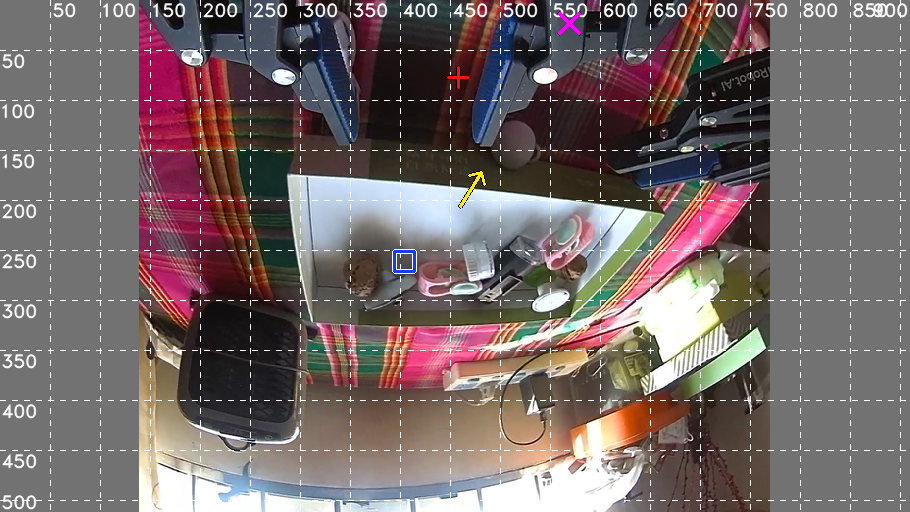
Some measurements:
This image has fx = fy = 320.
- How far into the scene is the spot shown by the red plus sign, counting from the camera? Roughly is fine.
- 14 centimetres.
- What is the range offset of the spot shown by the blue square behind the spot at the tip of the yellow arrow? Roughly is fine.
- 8 centimetres.
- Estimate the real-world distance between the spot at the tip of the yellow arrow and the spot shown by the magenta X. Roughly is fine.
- 11 centimetres.
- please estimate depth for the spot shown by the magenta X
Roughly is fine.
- 5 centimetres.
